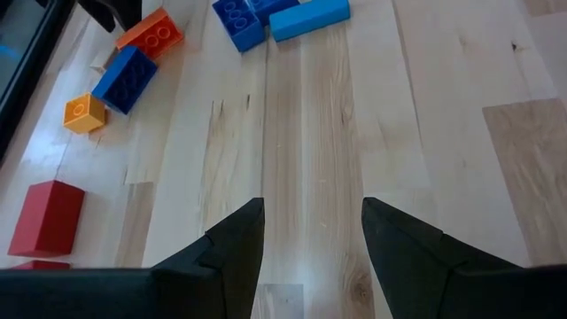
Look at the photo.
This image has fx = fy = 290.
Compared with the spot now at the image centre, does the small orange block at (154, 35) slip out of the picture later or earlier when the camera turns left?
Later

Name the side of the small orange block at (154, 35) where the red block at (46, 227) is, left or right.
Left

